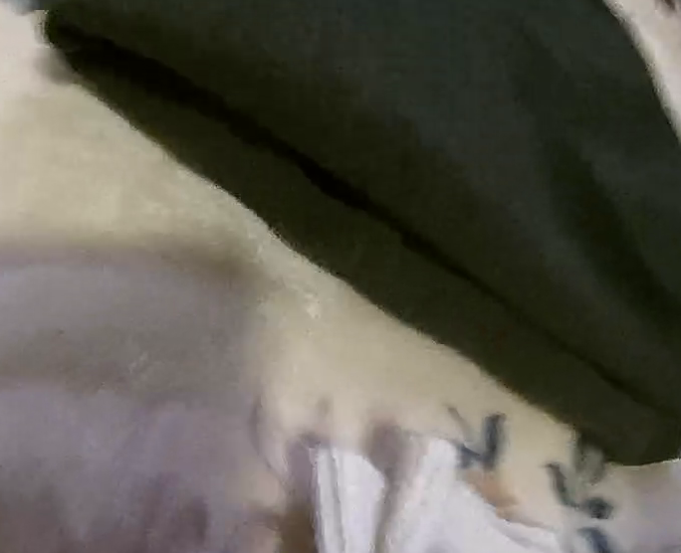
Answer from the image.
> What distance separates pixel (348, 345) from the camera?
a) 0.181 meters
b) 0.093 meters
a)
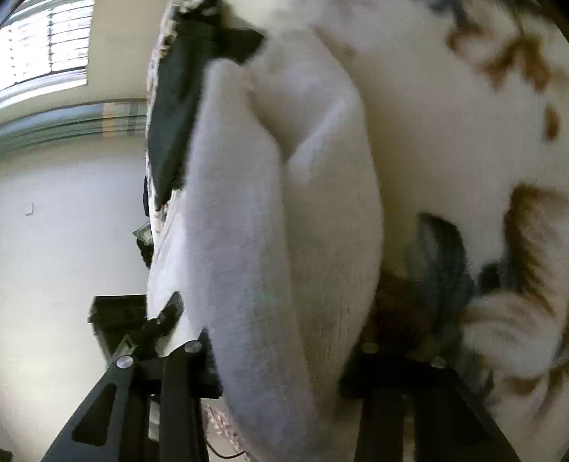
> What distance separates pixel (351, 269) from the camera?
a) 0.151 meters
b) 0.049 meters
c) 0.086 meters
c)
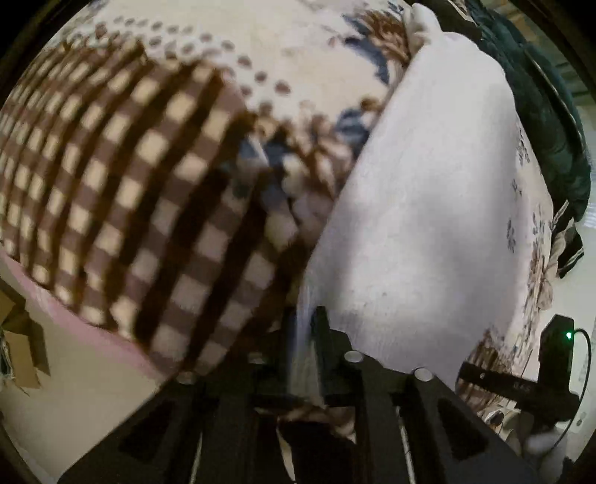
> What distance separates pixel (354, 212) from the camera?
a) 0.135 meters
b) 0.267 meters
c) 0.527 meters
a)
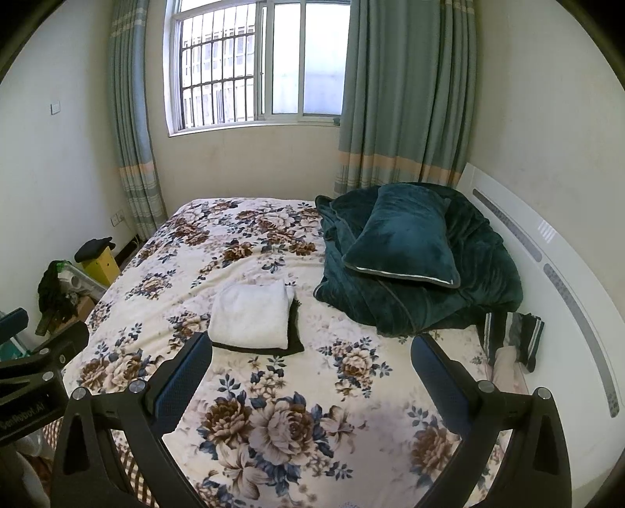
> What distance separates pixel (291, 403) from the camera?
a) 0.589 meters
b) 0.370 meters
a)
